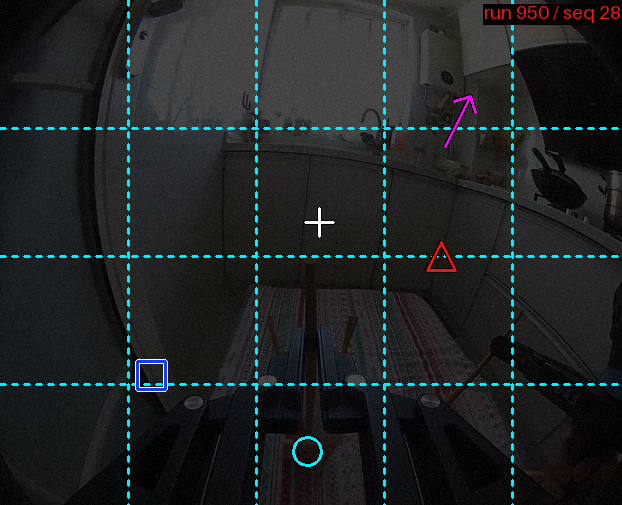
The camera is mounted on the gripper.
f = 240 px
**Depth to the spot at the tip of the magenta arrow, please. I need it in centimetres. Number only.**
107

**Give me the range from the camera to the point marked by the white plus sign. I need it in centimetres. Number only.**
115

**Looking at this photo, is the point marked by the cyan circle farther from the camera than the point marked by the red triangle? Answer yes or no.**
no

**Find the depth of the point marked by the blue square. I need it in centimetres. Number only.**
31

